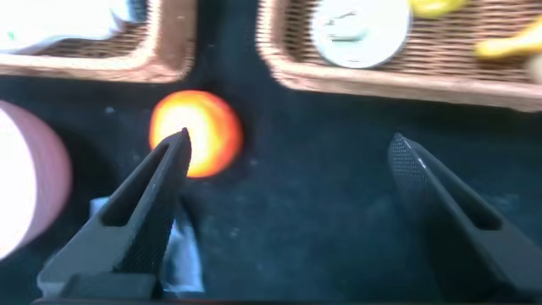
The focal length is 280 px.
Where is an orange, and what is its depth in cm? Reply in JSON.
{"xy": [192, 109], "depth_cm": 21.8}
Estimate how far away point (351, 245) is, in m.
0.26
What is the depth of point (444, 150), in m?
0.24
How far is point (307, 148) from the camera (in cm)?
26.0
